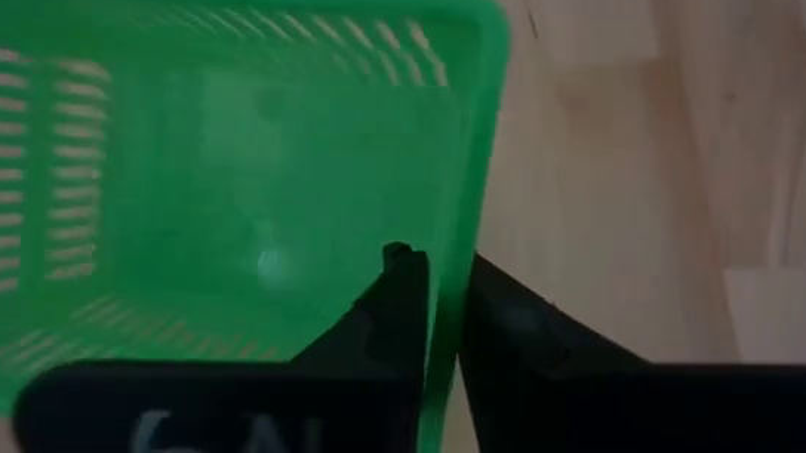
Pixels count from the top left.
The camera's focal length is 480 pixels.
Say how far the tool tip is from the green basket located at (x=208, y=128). ~111mm
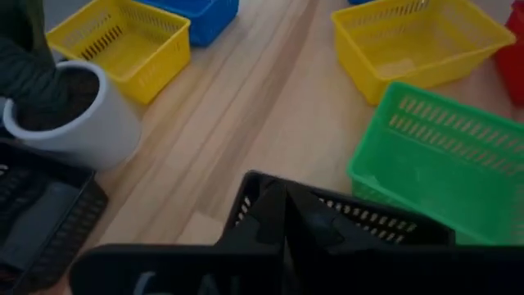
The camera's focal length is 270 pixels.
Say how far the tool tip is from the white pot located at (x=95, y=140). ~215mm
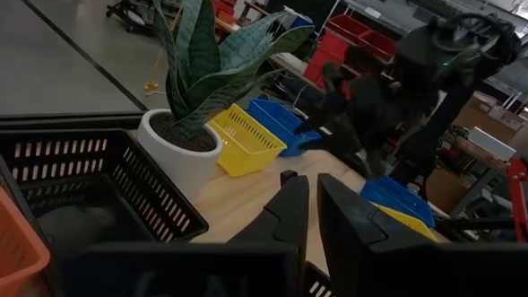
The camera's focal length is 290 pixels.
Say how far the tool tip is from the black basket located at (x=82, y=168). ~276mm
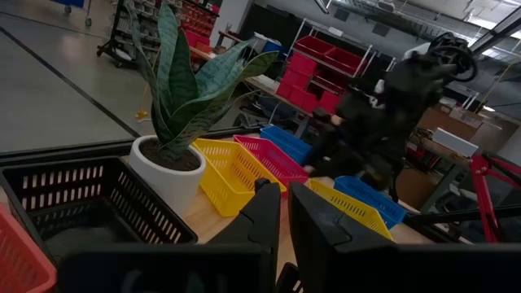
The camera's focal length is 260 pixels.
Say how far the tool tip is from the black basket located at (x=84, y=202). ~282mm
